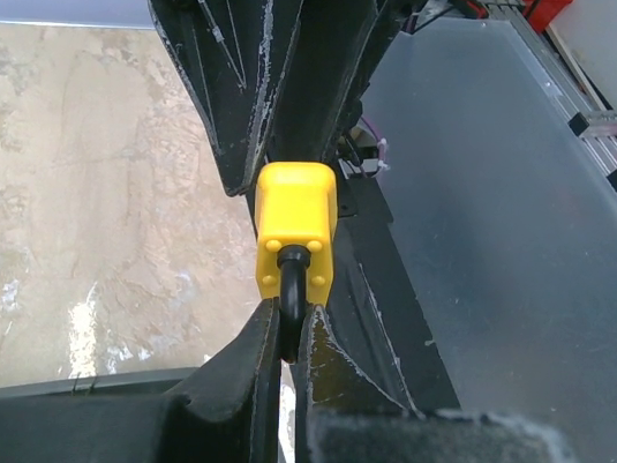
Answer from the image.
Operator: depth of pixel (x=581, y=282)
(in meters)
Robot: 0.546 m
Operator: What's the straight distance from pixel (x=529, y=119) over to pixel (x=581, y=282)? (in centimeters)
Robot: 28.7 cm
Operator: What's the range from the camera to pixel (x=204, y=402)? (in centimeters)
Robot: 7.0 cm
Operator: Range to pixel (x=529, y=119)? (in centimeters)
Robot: 70.3 cm
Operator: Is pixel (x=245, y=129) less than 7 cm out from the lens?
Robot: no
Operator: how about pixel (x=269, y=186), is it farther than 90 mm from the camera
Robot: yes
